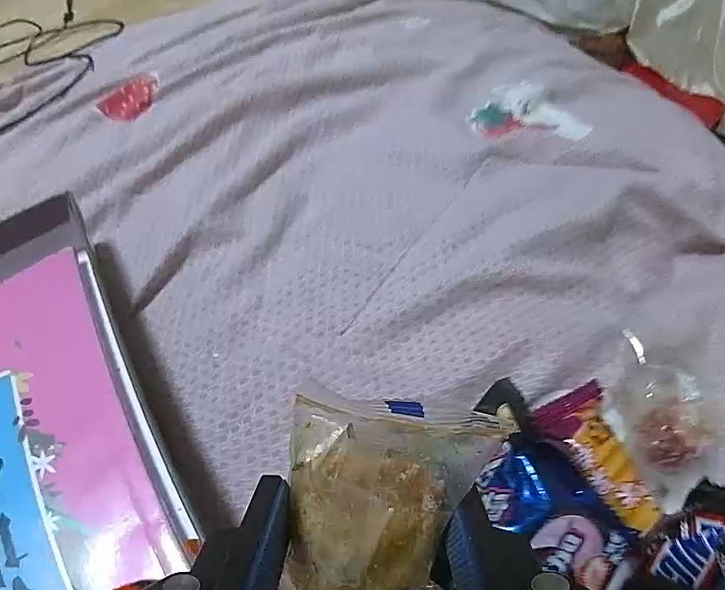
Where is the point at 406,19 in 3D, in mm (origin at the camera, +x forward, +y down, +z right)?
(462, -284, 43)

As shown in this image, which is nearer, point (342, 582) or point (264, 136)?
point (342, 582)

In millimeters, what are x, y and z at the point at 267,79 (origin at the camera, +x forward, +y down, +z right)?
(348, -161, -70)

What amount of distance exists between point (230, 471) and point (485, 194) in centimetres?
18.6

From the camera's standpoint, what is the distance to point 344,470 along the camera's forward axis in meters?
0.10

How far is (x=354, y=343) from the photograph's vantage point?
0.675ft

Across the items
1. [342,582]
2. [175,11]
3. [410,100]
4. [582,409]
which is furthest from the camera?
[175,11]

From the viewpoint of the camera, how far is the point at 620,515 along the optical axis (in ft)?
0.48

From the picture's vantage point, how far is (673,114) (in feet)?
1.22

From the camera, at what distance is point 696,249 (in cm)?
26.9

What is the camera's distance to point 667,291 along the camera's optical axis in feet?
0.79

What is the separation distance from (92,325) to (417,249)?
0.15 meters

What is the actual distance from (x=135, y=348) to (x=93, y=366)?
0.071 feet

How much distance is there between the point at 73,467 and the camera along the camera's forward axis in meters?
0.17

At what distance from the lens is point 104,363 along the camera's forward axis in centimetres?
19.6

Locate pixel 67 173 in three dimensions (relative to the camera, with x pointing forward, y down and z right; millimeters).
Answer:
(291, -87, -196)

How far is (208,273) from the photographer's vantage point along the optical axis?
0.23 m

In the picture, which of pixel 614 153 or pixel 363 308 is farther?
pixel 614 153

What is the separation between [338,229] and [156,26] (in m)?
0.44

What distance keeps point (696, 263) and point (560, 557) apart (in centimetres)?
22.1

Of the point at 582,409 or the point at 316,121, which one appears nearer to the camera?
the point at 582,409

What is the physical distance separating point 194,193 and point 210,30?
286 millimetres

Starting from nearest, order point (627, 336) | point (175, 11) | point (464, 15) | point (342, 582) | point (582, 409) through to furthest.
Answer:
point (342, 582)
point (582, 409)
point (627, 336)
point (464, 15)
point (175, 11)
